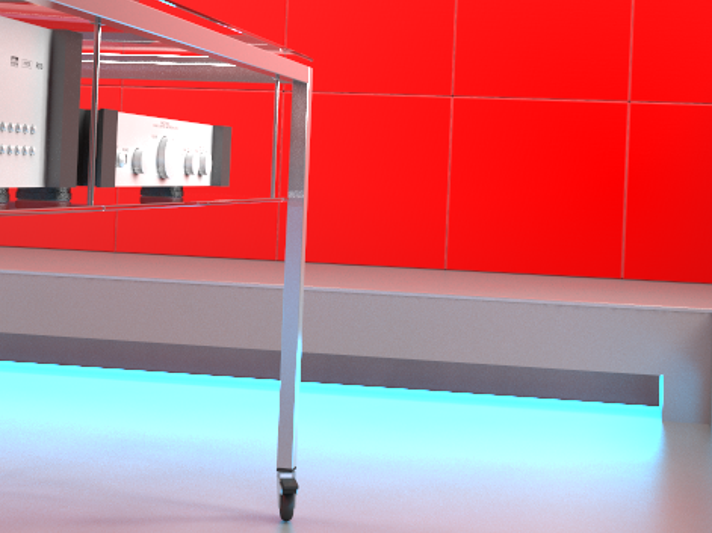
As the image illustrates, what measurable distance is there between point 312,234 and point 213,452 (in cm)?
151

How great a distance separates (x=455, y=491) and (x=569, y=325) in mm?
852

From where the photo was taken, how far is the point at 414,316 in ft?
10.1

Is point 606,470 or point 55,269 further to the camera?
point 55,269

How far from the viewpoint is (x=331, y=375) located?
332cm

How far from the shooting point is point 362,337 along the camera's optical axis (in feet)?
10.2

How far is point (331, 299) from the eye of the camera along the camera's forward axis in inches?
122

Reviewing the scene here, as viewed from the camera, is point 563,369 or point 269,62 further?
point 563,369

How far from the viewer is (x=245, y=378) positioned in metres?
3.35

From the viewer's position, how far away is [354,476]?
2330mm

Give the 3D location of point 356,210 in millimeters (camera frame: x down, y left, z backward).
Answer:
(-163, 0, -3895)

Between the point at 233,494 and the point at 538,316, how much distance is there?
107cm

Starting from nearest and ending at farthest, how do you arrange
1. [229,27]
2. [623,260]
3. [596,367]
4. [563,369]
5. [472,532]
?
[229,27] < [472,532] < [596,367] < [563,369] < [623,260]

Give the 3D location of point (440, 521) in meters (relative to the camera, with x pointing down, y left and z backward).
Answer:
(0.38, -0.13, -2.05)

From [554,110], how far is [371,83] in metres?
0.53

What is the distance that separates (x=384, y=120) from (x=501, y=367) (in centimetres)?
95

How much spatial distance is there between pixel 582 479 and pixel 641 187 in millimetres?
1537

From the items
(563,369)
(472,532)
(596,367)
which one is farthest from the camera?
(563,369)

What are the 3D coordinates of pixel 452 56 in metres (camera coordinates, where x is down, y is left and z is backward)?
(-0.60, -0.28, -3.81)

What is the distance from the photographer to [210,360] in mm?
3379

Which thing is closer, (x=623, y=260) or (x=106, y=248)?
(x=623, y=260)

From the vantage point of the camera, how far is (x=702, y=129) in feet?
12.1

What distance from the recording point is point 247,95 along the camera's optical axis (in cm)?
394
